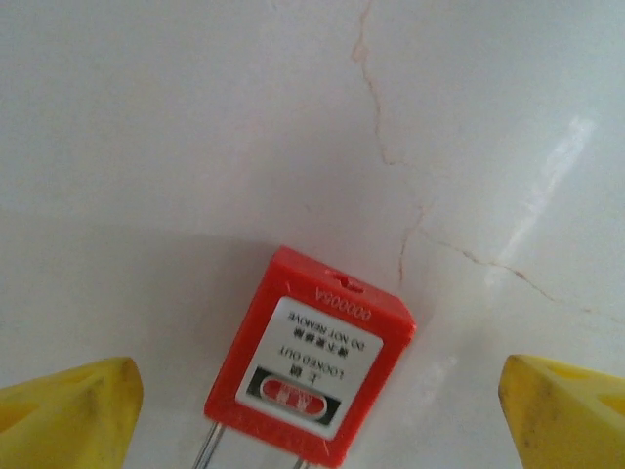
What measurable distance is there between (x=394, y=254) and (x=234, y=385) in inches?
2.14

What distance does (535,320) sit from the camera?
0.112 m

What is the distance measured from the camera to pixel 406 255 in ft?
0.355

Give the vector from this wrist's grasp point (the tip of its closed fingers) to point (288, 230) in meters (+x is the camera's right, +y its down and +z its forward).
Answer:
(-0.008, -0.036, 0.013)

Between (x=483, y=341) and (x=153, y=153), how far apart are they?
10.8 cm

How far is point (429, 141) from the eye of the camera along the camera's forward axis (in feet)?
0.337

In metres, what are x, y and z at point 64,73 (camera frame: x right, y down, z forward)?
(-0.065, -0.042, 0.100)

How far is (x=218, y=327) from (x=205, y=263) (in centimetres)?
2.0

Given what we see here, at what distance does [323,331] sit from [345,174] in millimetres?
42

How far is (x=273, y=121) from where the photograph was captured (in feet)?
0.334

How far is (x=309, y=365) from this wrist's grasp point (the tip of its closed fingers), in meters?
0.004

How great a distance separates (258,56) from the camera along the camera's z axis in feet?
0.324

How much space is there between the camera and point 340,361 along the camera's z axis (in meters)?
0.092

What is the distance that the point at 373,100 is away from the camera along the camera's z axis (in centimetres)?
10.1

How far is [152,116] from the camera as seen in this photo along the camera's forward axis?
10.2 cm

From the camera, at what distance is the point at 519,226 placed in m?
0.107

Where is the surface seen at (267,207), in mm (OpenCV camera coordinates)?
(-13, -7, 106)

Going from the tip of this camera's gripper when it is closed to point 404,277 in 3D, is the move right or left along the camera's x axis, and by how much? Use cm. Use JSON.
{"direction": "right", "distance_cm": 2.5}

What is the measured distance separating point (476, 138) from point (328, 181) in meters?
0.041

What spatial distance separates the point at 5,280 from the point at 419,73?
0.129m

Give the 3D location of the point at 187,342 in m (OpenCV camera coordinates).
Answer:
(-0.037, 0.032, 0.113)

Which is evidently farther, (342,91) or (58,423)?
(342,91)

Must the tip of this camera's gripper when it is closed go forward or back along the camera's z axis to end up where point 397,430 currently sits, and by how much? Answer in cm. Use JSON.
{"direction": "forward", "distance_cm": 2.5}

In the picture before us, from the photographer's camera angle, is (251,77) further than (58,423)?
Yes
